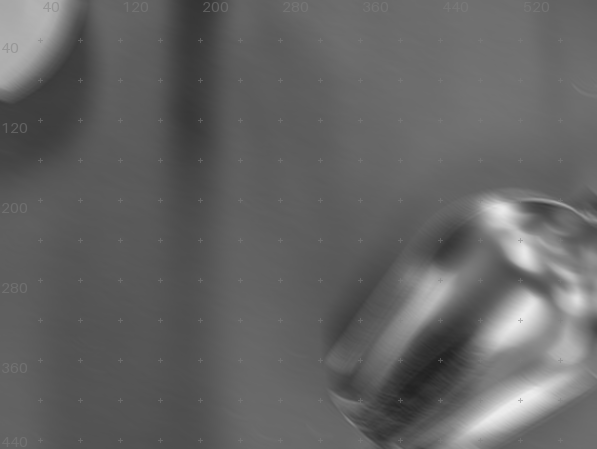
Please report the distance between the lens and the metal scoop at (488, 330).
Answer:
Roughly 36.6cm from the viewpoint.
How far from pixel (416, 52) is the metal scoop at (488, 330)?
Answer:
Just about 14.9cm.
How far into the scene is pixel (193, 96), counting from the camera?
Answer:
It's roughly 39.4cm from the lens.
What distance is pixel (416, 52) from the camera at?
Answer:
Pixel (416, 52) sits about 40.0cm away.
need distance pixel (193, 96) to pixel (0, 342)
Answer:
About 16.5cm, straight-line.
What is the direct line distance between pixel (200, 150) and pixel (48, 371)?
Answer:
Just about 14.0cm.
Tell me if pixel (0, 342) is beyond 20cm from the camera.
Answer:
yes
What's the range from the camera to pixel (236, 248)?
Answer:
It's about 38.9cm away.
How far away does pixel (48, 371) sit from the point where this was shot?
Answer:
Approximately 38.1cm.
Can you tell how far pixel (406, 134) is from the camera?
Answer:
Roughly 39.6cm.
